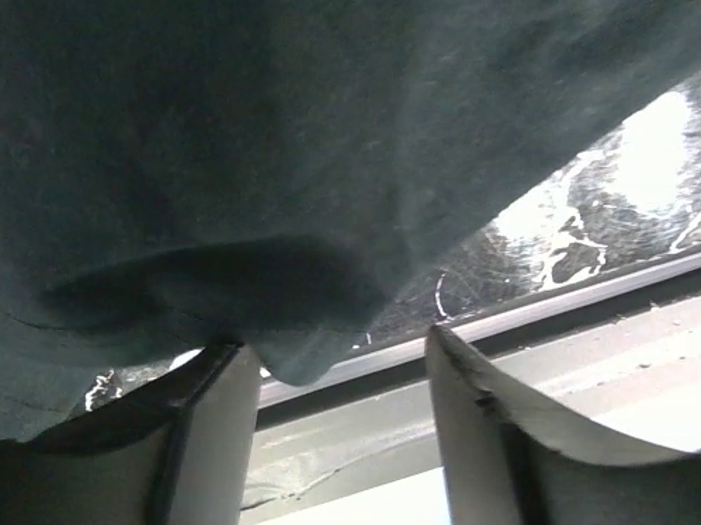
what depth is the spot at pixel x=509, y=416 at
(A) 170 millimetres
(B) 345 millimetres
(C) 84 millimetres
(D) 41 millimetres
C

what depth is the spot at pixel x=645, y=353 at
(A) 282 millimetres
(B) 549 millimetres
A

what depth is the spot at pixel x=604, y=521 at
(A) 30 millimetres
(B) 10 millimetres
(C) 18 millimetres
(D) 52 millimetres
D

